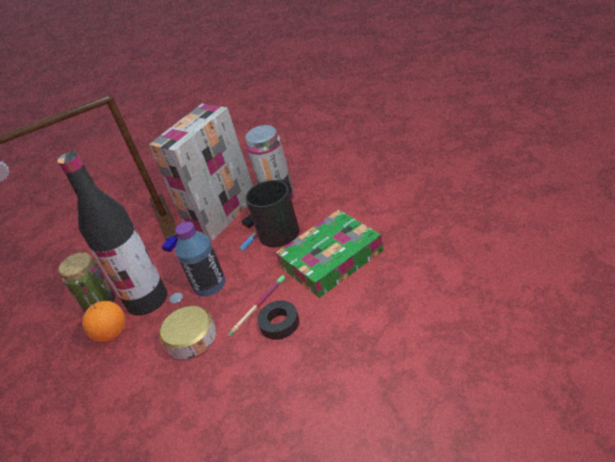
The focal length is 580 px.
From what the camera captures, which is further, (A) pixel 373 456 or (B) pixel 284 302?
(B) pixel 284 302

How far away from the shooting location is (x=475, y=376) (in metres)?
0.767

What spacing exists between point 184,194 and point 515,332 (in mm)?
606

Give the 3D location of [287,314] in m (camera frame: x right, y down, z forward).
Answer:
(-0.031, 0.129, 0.895)

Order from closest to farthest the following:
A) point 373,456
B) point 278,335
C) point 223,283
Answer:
1. point 373,456
2. point 278,335
3. point 223,283

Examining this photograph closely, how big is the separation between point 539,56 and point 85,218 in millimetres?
1112

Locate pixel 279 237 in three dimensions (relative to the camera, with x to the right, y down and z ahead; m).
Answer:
(-0.051, 0.011, 1.036)

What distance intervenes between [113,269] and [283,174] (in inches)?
14.31

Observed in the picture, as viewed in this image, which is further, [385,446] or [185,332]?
[185,332]

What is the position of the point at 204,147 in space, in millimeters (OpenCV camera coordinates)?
(-184, -148, 1028)

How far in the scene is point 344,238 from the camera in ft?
3.196

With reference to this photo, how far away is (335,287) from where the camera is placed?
0.945 metres

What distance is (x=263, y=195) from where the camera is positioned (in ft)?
3.494

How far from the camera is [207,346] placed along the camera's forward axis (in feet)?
2.926

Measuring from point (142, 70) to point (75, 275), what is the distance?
108.1cm

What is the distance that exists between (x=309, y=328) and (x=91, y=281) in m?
0.381

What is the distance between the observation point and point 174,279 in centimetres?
104.1

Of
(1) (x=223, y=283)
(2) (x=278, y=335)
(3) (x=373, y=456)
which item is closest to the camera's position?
(3) (x=373, y=456)

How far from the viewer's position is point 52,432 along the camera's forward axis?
83.9 centimetres

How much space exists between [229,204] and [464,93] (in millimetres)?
615

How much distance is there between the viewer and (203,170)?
104.0 cm

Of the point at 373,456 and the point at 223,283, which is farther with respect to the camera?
the point at 223,283

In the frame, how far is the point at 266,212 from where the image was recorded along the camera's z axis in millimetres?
998
